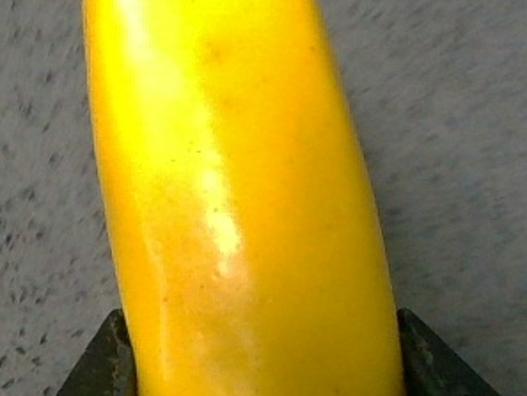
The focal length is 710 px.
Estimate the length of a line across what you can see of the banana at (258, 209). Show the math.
Actual span ≈ 3.2 cm
Endpoints: (106, 226), (372, 197)
Span in pixels = √((372 - 106)² + (226 - 197)²) = 268 px
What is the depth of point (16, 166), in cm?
15.6
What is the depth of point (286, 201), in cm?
7.8
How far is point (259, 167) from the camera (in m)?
0.08
